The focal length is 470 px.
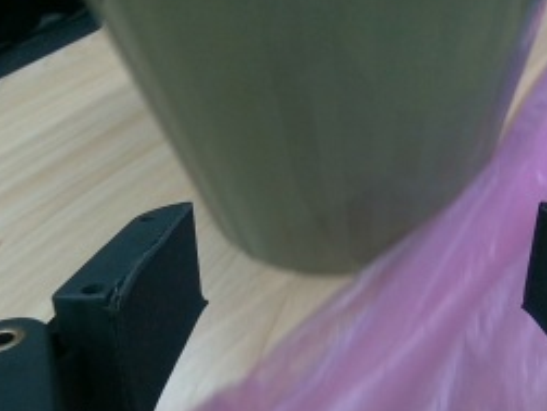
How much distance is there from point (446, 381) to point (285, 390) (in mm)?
67

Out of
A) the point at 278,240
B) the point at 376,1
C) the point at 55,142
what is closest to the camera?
the point at 376,1

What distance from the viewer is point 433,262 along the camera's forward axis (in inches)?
8.82

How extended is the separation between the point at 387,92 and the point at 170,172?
17.9cm

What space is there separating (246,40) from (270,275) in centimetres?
12.5

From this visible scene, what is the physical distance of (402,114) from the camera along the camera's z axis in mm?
166

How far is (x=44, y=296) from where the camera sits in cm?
25.3

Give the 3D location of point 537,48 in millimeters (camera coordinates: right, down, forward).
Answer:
(195, -116, 333)

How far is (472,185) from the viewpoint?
9.81 inches

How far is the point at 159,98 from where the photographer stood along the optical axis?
7.59 inches

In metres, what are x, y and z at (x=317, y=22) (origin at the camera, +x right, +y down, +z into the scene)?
(0.013, -0.052, 0.137)

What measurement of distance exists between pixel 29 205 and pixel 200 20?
21.1 centimetres

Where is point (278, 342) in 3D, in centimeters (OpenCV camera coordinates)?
(0.3, 6.2, 21.1)

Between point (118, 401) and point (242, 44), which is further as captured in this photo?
point (242, 44)

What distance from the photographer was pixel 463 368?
0.187 meters

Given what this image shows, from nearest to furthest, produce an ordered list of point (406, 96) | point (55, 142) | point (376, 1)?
point (376, 1)
point (406, 96)
point (55, 142)

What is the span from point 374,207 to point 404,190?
1.5cm

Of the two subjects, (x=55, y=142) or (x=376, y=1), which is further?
(x=55, y=142)

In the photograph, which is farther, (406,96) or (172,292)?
(406,96)

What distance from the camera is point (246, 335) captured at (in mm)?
216

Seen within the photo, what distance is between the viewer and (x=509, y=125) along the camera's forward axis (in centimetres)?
28.0

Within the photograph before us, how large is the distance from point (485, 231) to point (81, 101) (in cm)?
30.7

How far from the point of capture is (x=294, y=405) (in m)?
0.191
